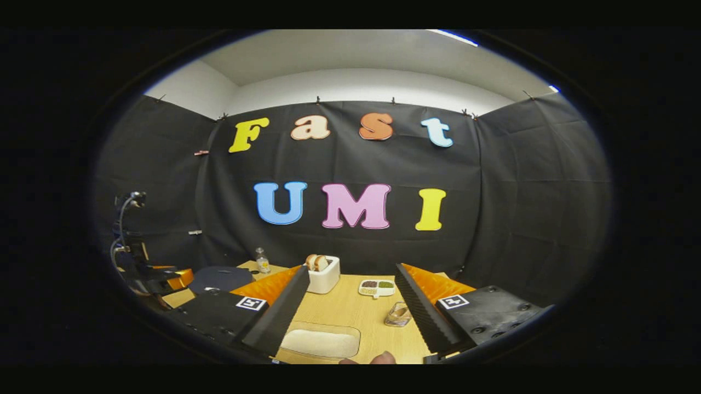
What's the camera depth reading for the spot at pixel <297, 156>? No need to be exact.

86 centimetres

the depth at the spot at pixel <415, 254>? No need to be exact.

87 centimetres

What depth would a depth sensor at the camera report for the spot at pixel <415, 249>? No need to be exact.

86 centimetres

